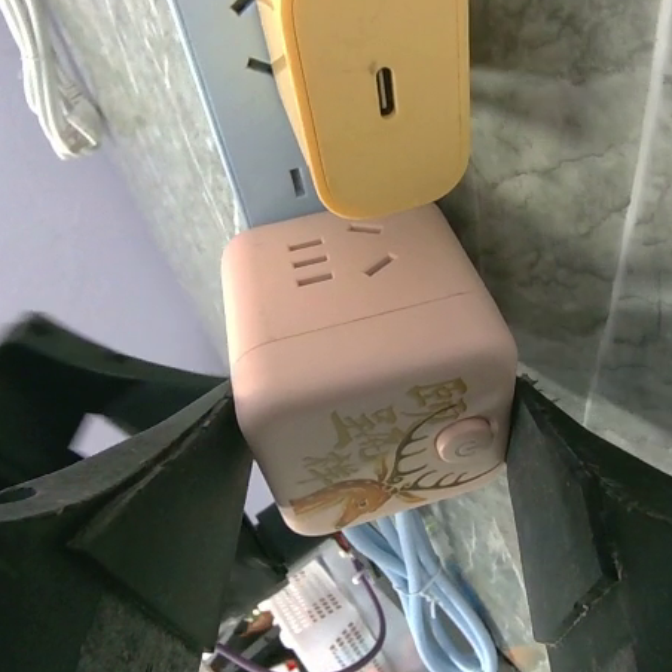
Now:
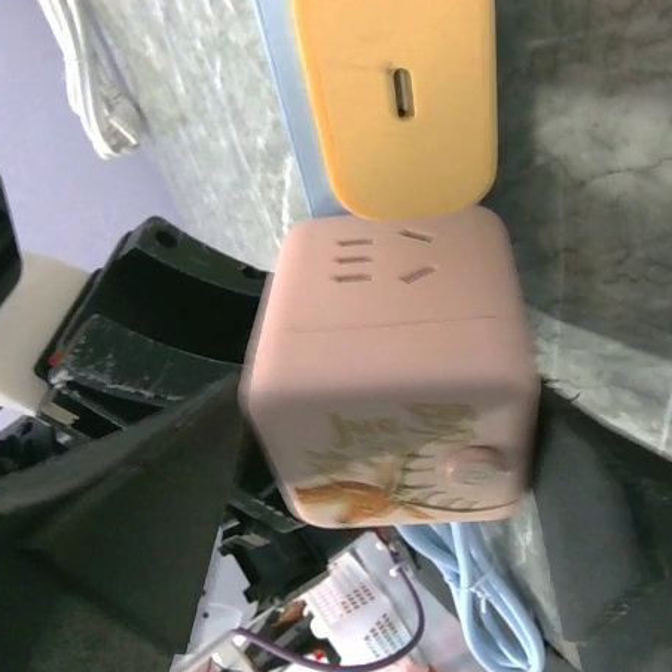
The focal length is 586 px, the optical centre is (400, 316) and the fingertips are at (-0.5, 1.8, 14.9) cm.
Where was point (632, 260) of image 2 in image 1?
[543, 263]
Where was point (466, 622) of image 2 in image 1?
[415, 628]
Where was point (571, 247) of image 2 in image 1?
[489, 250]
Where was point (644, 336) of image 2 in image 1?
[559, 340]
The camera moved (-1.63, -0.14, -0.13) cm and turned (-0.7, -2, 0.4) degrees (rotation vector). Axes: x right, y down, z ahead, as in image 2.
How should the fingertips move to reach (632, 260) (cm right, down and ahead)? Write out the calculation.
Match in image 1: (543, 263)
Lens distortion: small
Corrected for the turn = (543, 263) rotated by (0.7, 2, -0.4) degrees = (565, 254)
Disparity in x = 565 - 632 = -67 px
Pixels from centre = 565 - 400 = 165 px
Depth = (focal length * move right - pixels from centre * move ahead) / disparity = (586 * (-1.63) - 165 * (-0.13)) / (-67) = (-955.18 - (-21.45)) / (-67) = -933.73 / (-67) = 13.9 cm
Right of the camera = (x - centre x) * depth / focal length = (632 - 400) * 13.9 / 586 = 5.5 cm
Down from the camera = (y - centre y) * depth / focal length = (260 - 316) * 13.9 / 586 = -1.3 cm
From the fingertips = (right, down, depth) - fingertips = (5.5, -1.3, 13.9) - (-0.5, 1.8, 14.9) = (6.0, -3.1, -1.0) cm
Between the fingers? no
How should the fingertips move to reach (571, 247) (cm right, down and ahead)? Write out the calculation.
Match in image 1: (489, 250)
Lens distortion: small
Corrected for the turn = (489, 250) rotated by (0.7, 2, -0.4) degrees = (510, 242)
Disparity in x = 510 - 571 = -61 px
Pixels from centre = 510 - 400 = 110 px
Depth = (focal length * move right - pixels from centre * move ahead) / disparity = (586 * (-1.63) - 110 * (-0.13)) / (-61) = (-955.18 - (-14.3)) / (-61) = -940.88 / (-61) = 15.4 cm
Right of the camera = (x - centre x) * depth / focal length = (571 - 400) * 15.4 / 586 = 4.5 cm
Down from the camera = (y - centre y) * depth / focal length = (247 - 316) * 15.4 / 586 = -1.8 cm
From the fingertips = (right, down, depth) - fingertips = (4.5, -1.8, 15.4) - (-0.5, 1.8, 14.9) = (5.0, -3.6, 0.5) cm
Between the fingers? no
